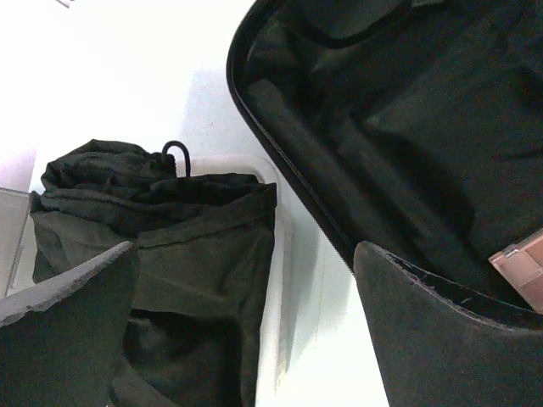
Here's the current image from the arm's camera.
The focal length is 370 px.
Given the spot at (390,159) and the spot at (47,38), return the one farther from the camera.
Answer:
The spot at (47,38) is more distant.
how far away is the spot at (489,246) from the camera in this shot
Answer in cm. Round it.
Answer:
It's roughly 28 centimeters from the lens.
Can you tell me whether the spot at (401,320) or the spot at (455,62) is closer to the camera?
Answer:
The spot at (401,320) is in front.
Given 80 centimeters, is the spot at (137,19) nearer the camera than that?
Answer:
yes
